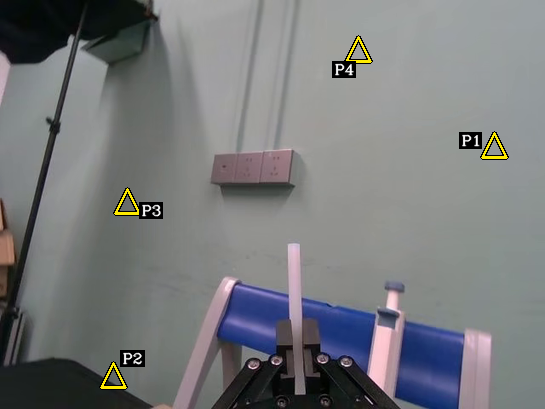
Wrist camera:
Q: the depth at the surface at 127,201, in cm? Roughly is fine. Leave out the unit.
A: 127
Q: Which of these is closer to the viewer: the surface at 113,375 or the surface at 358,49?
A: surface at 358,49
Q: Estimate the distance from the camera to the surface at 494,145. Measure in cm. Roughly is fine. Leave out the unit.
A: 65
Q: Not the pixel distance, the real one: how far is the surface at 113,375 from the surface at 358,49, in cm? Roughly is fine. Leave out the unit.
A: 127
